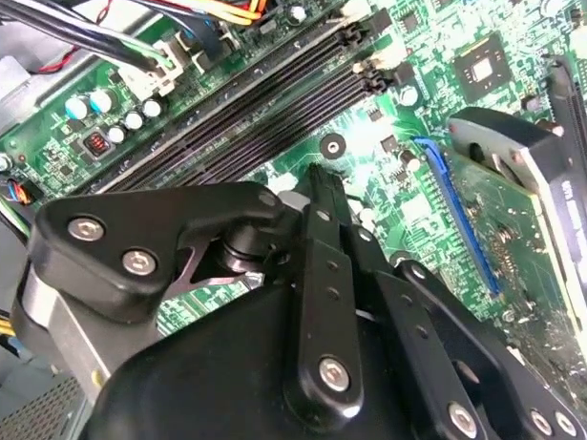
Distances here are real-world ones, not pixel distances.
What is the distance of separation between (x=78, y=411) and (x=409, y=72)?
18.0cm

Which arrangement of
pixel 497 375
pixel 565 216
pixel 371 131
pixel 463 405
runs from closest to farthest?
pixel 463 405 → pixel 497 375 → pixel 565 216 → pixel 371 131

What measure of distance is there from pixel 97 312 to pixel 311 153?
4.62 inches

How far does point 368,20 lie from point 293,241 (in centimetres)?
8.4

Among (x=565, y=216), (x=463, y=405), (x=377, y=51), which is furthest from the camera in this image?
(x=377, y=51)

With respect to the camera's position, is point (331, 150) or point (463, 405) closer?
point (463, 405)

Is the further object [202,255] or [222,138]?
[222,138]

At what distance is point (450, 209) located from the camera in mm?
190

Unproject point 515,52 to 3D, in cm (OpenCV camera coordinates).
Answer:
(9.6, -7.2, 16.1)

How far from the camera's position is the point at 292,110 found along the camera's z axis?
15.5 cm

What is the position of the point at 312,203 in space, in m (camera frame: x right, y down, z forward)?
(0.006, -0.006, 0.128)

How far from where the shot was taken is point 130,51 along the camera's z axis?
0.11m

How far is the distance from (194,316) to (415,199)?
0.427ft

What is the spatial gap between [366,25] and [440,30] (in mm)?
40

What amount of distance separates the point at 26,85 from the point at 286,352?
154 mm

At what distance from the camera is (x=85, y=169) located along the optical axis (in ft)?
0.52

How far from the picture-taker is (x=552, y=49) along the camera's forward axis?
162mm

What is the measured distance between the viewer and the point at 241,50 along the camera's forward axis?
14.6 centimetres

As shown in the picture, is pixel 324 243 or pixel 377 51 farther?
pixel 377 51

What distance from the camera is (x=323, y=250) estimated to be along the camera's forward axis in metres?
0.10

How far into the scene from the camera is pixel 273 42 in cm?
14.6

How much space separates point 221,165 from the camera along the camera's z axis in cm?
16.3

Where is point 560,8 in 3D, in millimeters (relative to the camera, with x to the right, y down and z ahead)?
(111, -88, 155)
